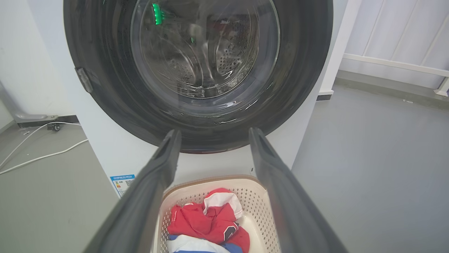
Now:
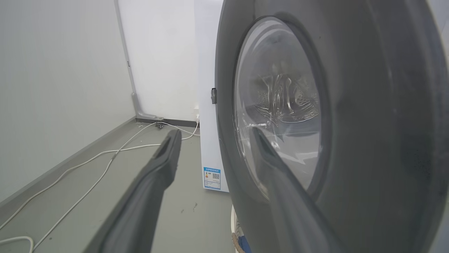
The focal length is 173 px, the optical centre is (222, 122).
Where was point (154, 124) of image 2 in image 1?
[45, 127]
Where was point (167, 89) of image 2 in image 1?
[52, 76]
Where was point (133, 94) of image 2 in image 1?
[1, 91]
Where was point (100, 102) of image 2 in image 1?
out of view
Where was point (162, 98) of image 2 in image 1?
[48, 89]
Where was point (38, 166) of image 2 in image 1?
out of view
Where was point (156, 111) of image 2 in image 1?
[45, 109]
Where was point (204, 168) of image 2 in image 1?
[111, 178]
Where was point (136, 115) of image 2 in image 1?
[15, 119]
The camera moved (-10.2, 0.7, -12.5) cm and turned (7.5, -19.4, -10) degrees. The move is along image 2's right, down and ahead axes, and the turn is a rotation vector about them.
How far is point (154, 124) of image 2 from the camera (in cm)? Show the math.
Match in image 1: (45, 127)
Lens distortion: too large to triangulate
Depth: about 135.0 cm
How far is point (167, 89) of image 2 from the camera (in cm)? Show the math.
Match in image 1: (52, 76)
Lens distortion: too large to triangulate
Depth: about 122.1 cm
